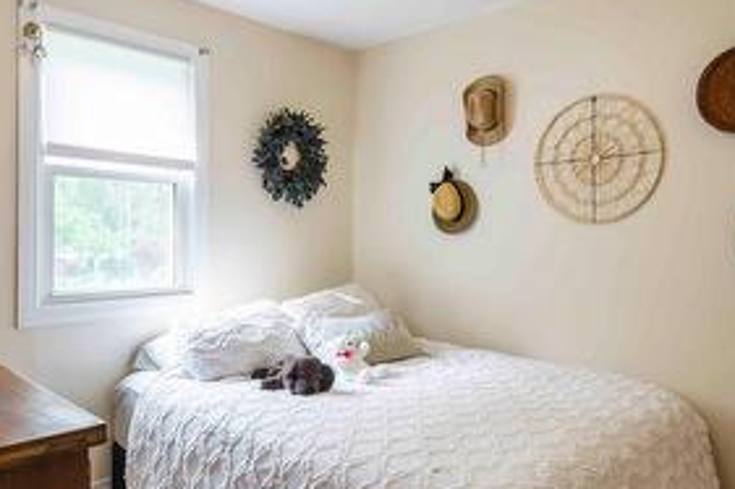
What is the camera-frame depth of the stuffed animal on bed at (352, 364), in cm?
244.9
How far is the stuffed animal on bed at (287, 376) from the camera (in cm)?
225.8
